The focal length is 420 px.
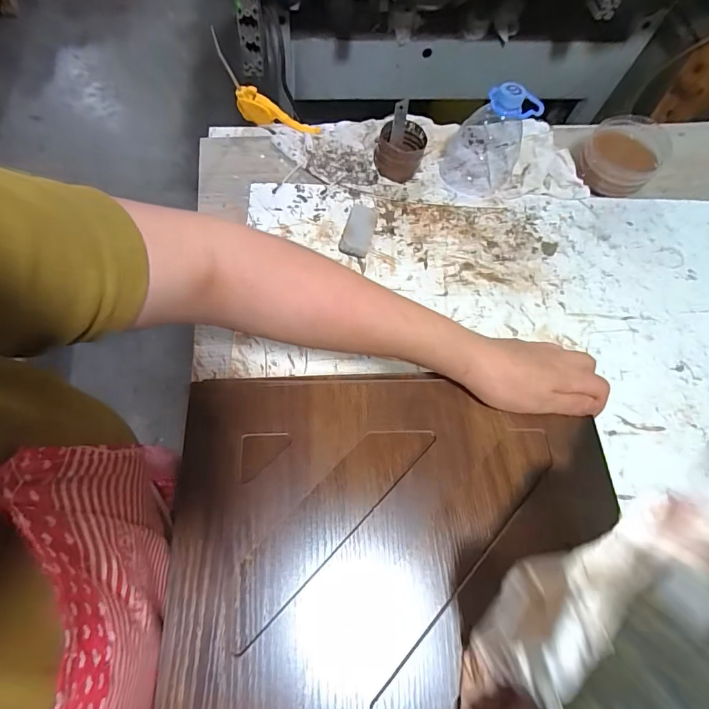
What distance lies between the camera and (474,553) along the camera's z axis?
319 mm

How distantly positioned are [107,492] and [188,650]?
0.405ft

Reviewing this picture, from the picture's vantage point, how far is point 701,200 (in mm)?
651

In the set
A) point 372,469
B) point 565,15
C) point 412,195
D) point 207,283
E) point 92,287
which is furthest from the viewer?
point 565,15

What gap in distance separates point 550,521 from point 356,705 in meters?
0.182

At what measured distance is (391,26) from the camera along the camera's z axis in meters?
1.383

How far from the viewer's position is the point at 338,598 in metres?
0.295

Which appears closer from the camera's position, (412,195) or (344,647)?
(344,647)

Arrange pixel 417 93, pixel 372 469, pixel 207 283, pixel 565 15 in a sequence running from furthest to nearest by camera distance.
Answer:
pixel 417 93 > pixel 565 15 > pixel 372 469 > pixel 207 283

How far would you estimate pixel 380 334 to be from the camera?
12.11 inches

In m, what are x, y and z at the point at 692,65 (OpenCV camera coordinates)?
(0.958, -0.829, 1.225)

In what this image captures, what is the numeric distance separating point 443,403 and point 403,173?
14.99 inches

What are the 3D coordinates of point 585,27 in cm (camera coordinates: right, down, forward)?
(76.2, -108.8, 139.5)

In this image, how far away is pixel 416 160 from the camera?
0.568 meters

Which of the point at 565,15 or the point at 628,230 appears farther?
the point at 565,15

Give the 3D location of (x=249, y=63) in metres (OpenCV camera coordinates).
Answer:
(-0.303, -0.835, 1.149)

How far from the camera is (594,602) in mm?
221

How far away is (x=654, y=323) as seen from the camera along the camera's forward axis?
55.6 centimetres

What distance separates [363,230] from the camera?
22.07 inches

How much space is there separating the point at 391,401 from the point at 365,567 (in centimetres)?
12.1

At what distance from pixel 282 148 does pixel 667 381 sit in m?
0.598

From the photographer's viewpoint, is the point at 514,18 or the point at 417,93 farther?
the point at 417,93

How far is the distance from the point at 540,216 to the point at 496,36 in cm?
121.5
